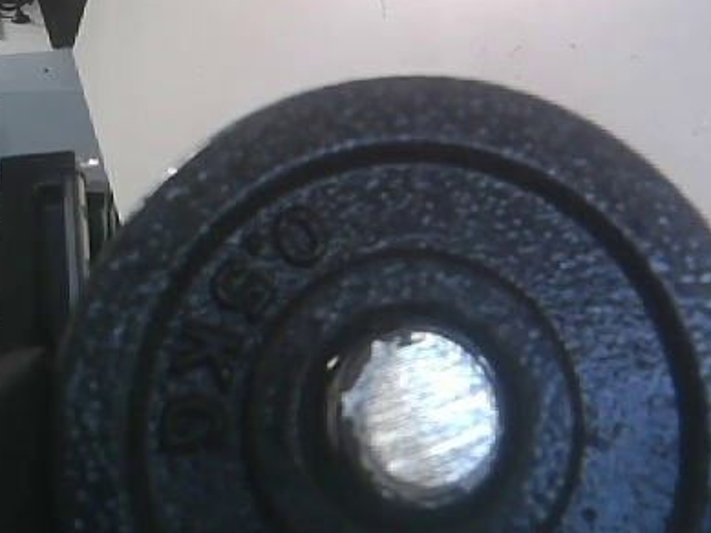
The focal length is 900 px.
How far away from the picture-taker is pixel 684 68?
0.259 meters

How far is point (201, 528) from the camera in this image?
9.1 centimetres

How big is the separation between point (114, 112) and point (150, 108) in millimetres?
84

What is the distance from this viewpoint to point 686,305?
9.2 cm

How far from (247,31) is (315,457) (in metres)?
0.473

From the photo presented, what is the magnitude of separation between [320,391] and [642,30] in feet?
0.730

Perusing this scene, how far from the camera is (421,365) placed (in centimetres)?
9.2

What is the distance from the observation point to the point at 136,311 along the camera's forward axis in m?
0.093

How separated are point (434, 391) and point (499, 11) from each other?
272mm

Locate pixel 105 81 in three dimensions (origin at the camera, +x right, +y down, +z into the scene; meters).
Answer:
(-0.214, -0.159, 0.766)

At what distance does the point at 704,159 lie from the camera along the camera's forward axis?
249mm

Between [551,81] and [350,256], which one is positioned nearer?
[350,256]

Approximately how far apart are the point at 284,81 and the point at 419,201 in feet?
1.319

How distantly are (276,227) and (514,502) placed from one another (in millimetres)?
36

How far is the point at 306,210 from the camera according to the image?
0.093m

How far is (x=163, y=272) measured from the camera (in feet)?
0.304

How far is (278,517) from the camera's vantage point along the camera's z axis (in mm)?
81

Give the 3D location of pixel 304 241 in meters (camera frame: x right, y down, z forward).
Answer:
(-0.005, -0.003, 0.093)

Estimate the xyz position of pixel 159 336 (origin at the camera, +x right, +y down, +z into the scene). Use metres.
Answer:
(-0.020, 0.007, 0.093)
